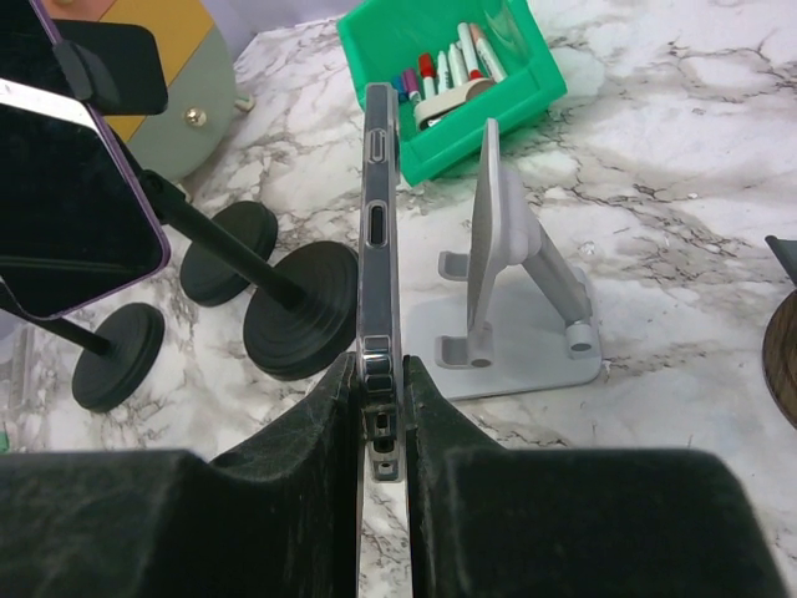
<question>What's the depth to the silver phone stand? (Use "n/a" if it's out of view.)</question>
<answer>29.4 centimeters.</answer>
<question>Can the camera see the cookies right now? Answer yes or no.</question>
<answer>No.</answer>
